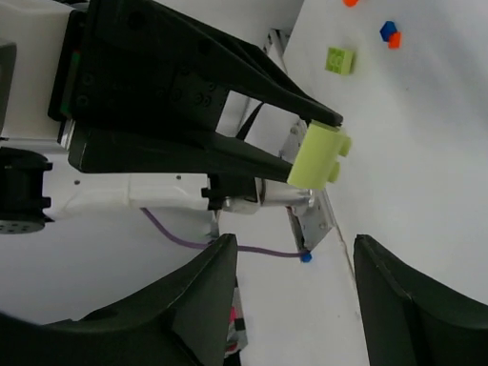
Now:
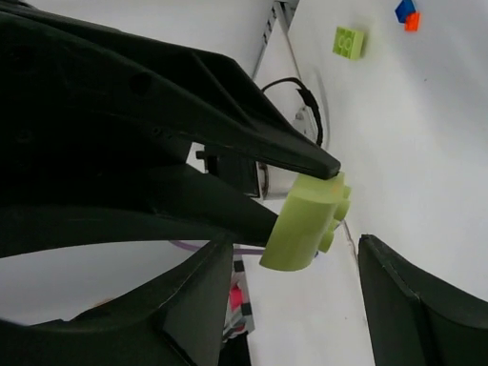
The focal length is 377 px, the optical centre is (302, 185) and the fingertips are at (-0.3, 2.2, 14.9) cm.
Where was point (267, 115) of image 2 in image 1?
[286, 86]
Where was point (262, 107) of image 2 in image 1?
[283, 80]
